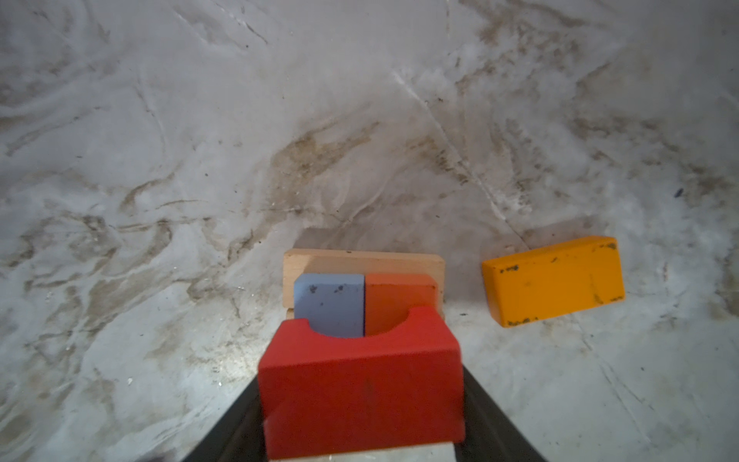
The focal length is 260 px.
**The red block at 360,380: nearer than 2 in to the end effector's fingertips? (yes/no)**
Yes

